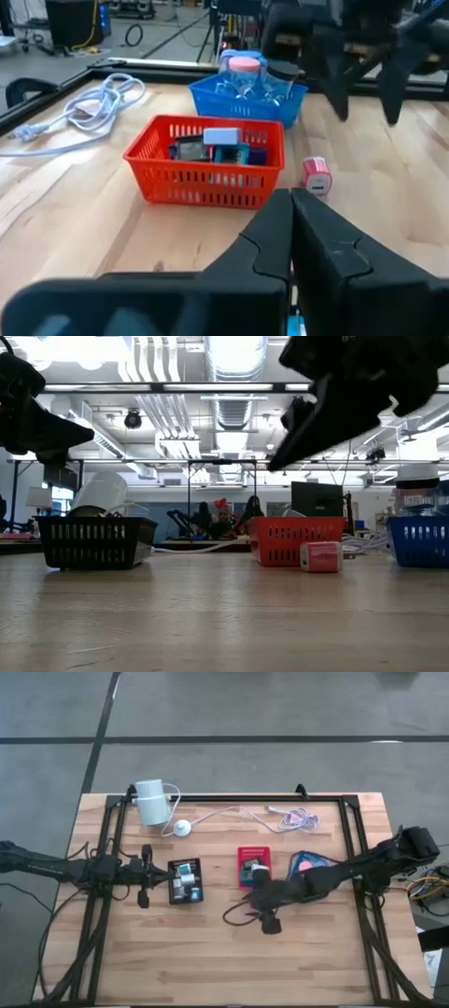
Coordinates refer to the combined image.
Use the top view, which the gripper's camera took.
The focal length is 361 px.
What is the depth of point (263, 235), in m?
0.073
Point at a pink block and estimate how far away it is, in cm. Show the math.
Location: (315, 173)
Edges: (302, 176), (331, 176)
Size in pixels = 331 − 302 = 29 px
Physical size ≈ 3.1 cm
Distance = focal length × physical size / size in pixels = 361 × 3.1 / 29 = 38.6 cm
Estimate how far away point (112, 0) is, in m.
4.472
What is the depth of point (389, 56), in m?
0.344
